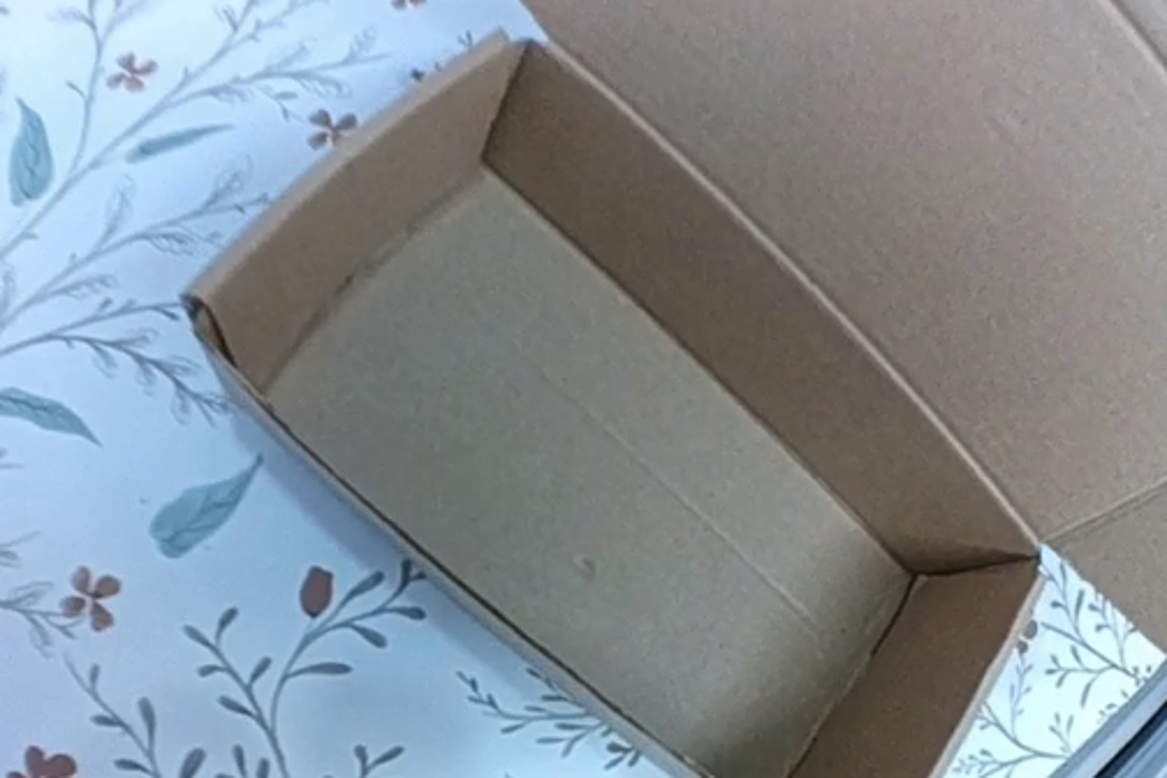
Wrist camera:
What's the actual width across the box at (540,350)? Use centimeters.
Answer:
around 10.7 cm
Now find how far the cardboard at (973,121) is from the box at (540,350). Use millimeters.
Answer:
around 116 mm
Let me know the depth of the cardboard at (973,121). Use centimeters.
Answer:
around 12.7 cm
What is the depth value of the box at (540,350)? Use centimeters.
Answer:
around 19.8 cm
